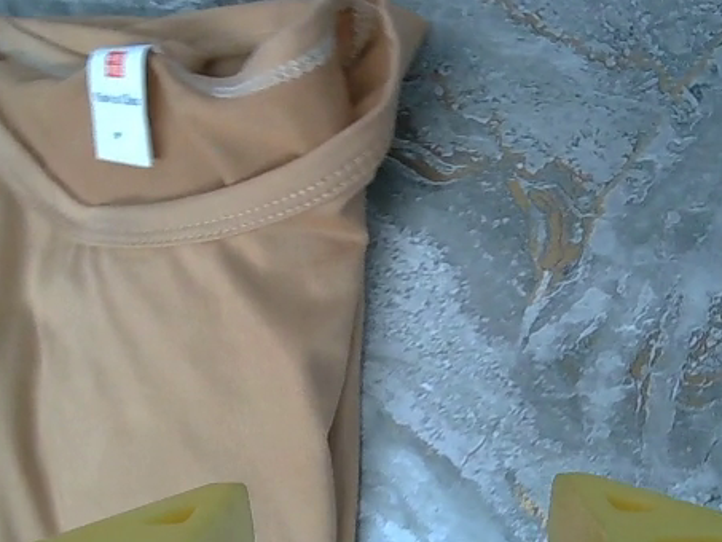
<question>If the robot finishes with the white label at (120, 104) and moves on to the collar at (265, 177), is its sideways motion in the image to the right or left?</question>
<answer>right</answer>
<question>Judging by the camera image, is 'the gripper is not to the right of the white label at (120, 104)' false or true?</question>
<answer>false</answer>
